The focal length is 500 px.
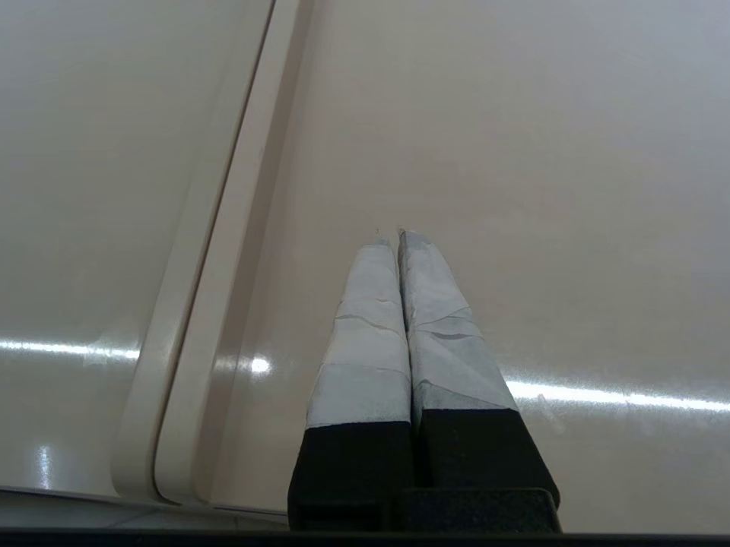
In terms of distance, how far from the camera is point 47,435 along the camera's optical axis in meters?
0.209

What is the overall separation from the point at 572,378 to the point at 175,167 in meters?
0.226

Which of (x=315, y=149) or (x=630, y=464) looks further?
(x=315, y=149)

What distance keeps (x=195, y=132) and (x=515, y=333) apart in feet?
0.666

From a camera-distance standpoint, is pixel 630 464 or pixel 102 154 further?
pixel 102 154

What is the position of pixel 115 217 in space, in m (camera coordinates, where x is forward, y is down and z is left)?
(0.256, -0.029, 0.131)

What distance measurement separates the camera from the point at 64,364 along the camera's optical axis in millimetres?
221

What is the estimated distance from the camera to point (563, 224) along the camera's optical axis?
0.248m

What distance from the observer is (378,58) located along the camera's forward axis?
0.997ft

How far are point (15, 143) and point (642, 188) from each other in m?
0.348

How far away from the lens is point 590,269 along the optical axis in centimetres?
23.7

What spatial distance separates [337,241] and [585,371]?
12.8 cm

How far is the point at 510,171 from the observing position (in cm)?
26.4

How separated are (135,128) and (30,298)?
0.366ft

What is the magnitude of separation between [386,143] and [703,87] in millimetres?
185

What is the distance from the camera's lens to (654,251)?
0.787 feet

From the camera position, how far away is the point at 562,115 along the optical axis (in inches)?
11.01

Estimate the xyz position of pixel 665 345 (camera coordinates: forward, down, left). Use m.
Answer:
(0.219, 0.032, -0.132)

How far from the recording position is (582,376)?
8.44 inches

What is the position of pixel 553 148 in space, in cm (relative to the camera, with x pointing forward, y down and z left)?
(26.9, -6.7, -10.1)
